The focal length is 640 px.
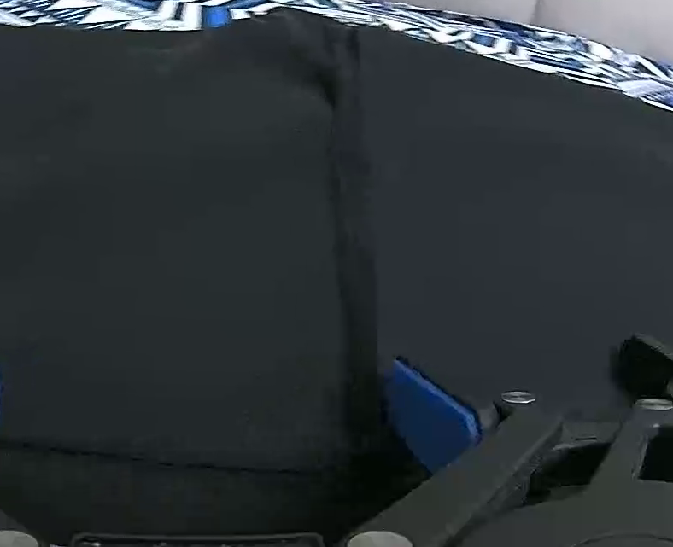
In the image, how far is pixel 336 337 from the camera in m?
0.17

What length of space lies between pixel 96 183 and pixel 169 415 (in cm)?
8.3

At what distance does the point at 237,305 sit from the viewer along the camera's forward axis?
173 mm

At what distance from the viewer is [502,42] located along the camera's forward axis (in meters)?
0.44

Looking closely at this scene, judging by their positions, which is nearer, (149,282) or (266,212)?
(149,282)

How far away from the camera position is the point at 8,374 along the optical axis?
0.14m

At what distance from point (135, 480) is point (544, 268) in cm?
15.0

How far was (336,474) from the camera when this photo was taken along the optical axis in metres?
0.15

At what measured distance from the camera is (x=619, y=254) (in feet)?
0.76

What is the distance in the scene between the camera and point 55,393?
14.1 centimetres

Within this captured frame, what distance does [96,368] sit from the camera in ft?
0.49

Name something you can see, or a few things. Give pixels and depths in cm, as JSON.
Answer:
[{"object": "black pants", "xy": [115, 218], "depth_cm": 18.1}, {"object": "raised vertical ridge", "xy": [350, 226], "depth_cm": 20.3}]

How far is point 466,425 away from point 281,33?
8.54 inches

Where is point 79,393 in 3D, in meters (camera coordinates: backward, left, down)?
(-0.143, 0.061, 0.030)

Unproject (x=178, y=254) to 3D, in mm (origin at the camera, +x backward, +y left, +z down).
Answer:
(-179, 45, -5)

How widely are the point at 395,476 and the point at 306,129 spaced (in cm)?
12.7

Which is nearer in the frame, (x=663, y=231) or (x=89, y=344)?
(x=89, y=344)

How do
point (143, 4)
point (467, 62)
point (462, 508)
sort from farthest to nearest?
point (143, 4), point (467, 62), point (462, 508)
